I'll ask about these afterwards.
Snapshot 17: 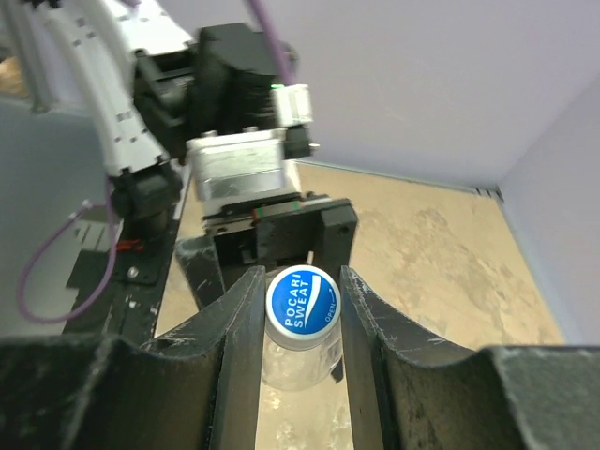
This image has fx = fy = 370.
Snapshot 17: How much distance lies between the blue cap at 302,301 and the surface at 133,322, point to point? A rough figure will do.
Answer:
Just about 46 cm.
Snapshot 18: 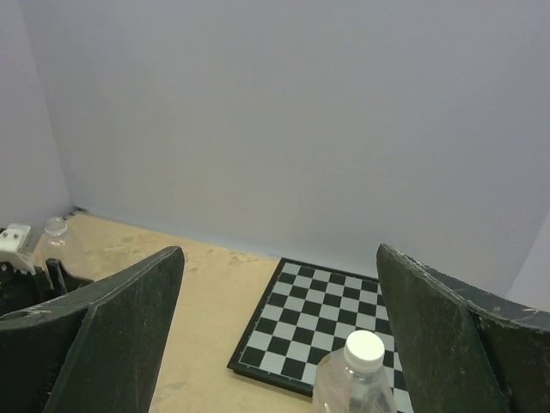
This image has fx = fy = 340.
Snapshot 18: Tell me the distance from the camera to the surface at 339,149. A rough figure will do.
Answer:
Estimated at 70 cm.
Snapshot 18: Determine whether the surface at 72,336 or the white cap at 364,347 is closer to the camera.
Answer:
The closer one is the surface at 72,336.
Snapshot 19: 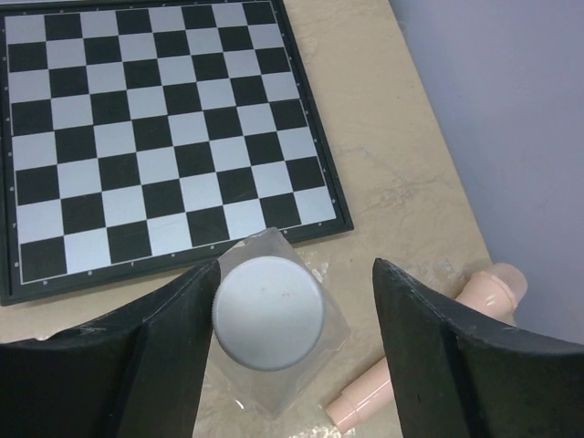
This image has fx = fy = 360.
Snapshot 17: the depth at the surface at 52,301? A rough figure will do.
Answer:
About 49 cm.
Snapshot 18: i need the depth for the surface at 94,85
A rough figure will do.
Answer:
I'd say 81 cm.
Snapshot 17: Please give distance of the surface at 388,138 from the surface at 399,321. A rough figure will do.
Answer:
I get 78 cm.
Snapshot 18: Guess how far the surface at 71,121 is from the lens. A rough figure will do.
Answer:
It's about 88 cm away.
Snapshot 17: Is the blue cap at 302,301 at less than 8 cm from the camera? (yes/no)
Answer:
No
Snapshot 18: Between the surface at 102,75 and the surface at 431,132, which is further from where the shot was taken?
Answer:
The surface at 102,75, I'd say.
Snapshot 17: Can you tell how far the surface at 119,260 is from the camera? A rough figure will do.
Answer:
That's 54 cm.
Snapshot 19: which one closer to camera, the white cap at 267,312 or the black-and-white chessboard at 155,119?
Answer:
The white cap, it seems.
